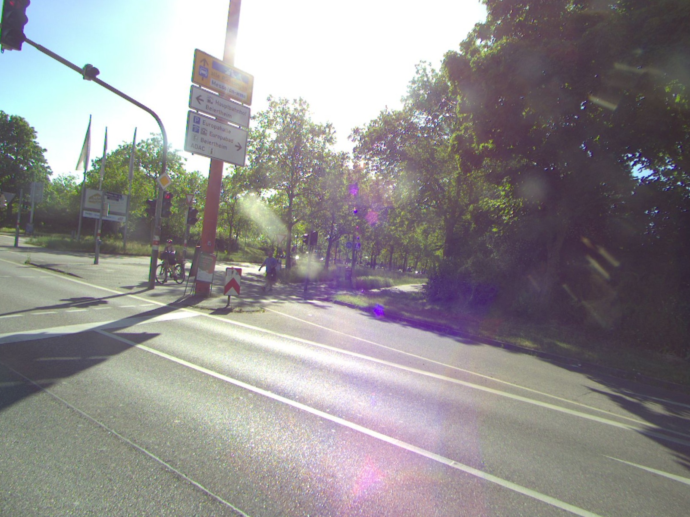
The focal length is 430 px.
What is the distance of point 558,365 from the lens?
9.51 meters

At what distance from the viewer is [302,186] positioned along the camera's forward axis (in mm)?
38321

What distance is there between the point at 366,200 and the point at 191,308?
21.2 metres

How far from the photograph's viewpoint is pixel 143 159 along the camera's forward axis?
1551 inches

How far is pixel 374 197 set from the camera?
32.3 metres

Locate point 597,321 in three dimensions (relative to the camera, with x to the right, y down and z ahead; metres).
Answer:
(7.25, 1.74, 11.93)

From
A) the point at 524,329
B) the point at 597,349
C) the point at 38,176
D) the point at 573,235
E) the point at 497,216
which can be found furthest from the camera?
the point at 38,176

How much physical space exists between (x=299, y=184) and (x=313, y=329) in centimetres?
2629

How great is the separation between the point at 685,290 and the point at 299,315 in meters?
11.7

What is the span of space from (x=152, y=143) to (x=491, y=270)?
35.5 m

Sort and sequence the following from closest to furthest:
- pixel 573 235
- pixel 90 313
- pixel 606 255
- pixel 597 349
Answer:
1. pixel 90 313
2. pixel 597 349
3. pixel 573 235
4. pixel 606 255

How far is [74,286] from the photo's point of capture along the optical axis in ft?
41.1

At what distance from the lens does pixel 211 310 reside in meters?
11.2

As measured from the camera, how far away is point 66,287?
12233 mm

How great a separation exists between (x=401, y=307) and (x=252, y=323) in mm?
8637

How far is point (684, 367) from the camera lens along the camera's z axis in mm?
9648

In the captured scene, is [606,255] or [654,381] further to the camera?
[606,255]

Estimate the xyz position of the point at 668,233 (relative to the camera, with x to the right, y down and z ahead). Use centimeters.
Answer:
(1104, -82, 1422)

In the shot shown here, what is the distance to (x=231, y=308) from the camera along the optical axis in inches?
455

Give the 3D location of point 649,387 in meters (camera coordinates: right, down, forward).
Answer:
(6.09, 2.49, 8.25)

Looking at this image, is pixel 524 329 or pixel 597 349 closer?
pixel 597 349

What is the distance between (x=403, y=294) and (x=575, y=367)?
14.7 metres

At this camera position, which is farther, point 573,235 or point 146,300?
point 573,235
